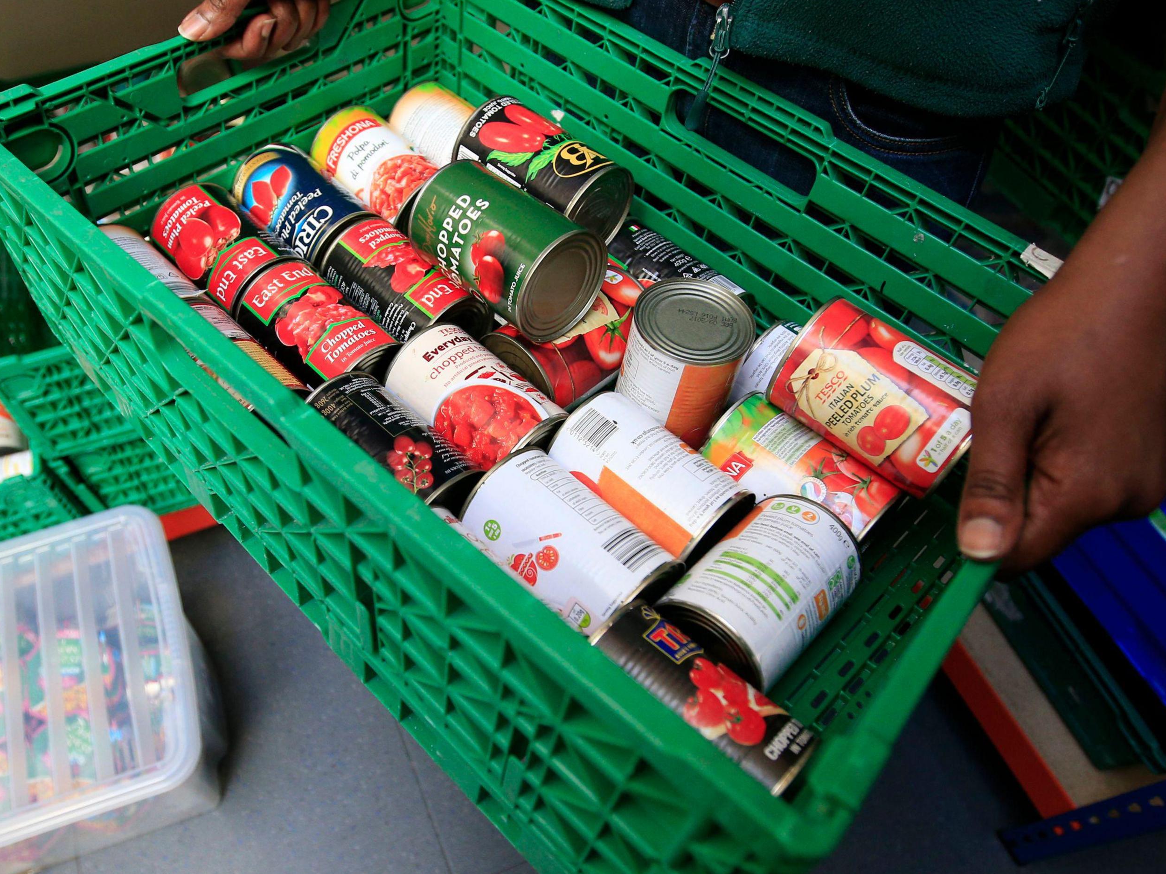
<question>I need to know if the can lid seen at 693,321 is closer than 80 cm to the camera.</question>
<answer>yep</answer>
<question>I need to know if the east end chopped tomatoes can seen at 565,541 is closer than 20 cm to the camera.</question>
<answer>nope</answer>
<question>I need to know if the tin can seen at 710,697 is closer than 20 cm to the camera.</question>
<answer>nope</answer>
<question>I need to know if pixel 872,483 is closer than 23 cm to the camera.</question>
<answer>nope</answer>
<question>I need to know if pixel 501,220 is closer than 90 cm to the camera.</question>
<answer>yep</answer>
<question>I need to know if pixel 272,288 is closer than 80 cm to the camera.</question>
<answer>yep</answer>
